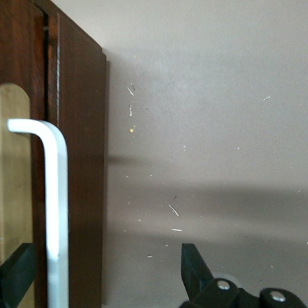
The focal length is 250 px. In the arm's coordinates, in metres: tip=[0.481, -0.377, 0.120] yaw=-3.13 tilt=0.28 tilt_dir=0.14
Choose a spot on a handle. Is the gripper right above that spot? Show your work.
Handle: pixel (56, 205)
Where the gripper would land: (146, 196)
Error right in the picture: about -0.021 m
Error up in the picture: about 0.038 m (measured in the arm's xy plane; from this camera angle, the point appears below the landing spot)
Picture right, in the arm's axes = (cos(yaw), sin(yaw)) = (cos(-3.13), sin(-3.13)) = (-1.000, -0.012)
Picture up, in the arm's axes = (-sin(yaw), cos(yaw)) = (0.012, -1.000)
Move = error right * picture right + error up * picture up = -0.021 * (-1.000, -0.012) + 0.038 * (0.012, -1.000) = (0.021, -0.038) m
Goal = tip + move = (0.481, -0.377) + (0.021, -0.038) = (0.502, -0.415) m
Length of the move = sqrt(0.021^2 + (-0.038)^2) = 0.043 m
Lined up (within 0.02 m)? 0.043 >= 0.02, so no
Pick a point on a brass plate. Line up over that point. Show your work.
Brass plate: pixel (13, 193)
Where the gripper would land: (146, 196)
Error right in the picture: about -0.049 m
Error up in the picture: about 0.044 m
Picture right, in the arm's axes = (cos(yaw), sin(yaw)) = (cos(-3.13), sin(-3.13)) = (-1.000, -0.012)
Picture up, in the arm's axes = (-sin(yaw), cos(yaw)) = (0.012, -1.000)
Move = error right * picture right + error up * picture up = -0.049 * (-1.000, -0.012) + 0.044 * (0.012, -1.000) = (0.050, -0.043) m
Goal = tip + move = (0.481, -0.377) + (0.050, -0.043) = (0.531, -0.420) m
Length of the move = sqrt(0.050^2 + (-0.043)^2) = 0.066 m
Lined up before the move (within 0.02 m)? 0.066 >= 0.02, so no
